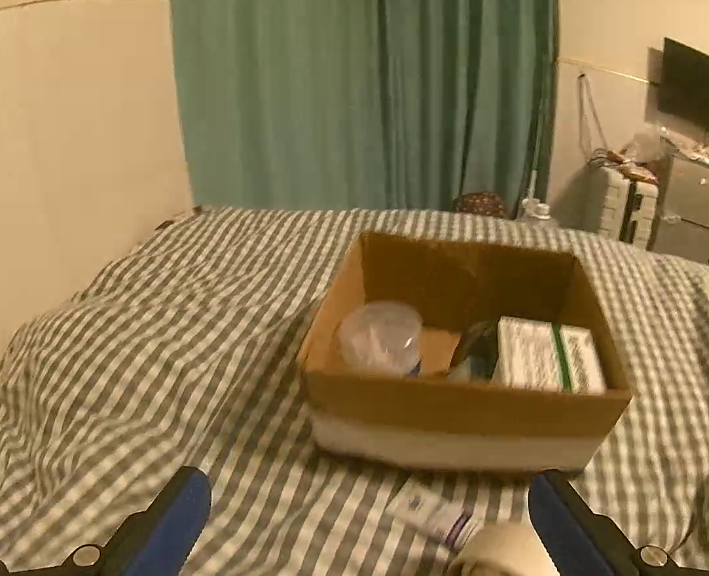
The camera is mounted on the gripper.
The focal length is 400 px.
Measured from the camera, pixel (577,106) is 175.0 centimeters away.
Between pixel (535,397) and pixel (133,315), the distance is 39.4 centimeters.
Of pixel (133,315) and pixel (507,443), the more distant from the viewpoint is pixel (133,315).
The segment joining pixel (82,292) and pixel (571,82) has a length of 223.3 centimeters.
Pixel (571,82) is more remote from the camera than pixel (82,292) by 121.7 centimeters.
Measured from the camera, pixel (438,472) sits behind pixel (535,397) by 6.8 centimeters.
